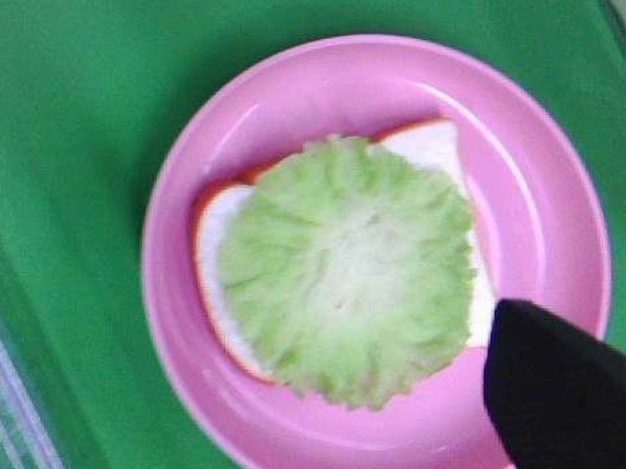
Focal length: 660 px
The move that takes the tool tip to the round pink plate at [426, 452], in its own frame, is 0.097 m to the right, 0.155 m down and 0.138 m forward.
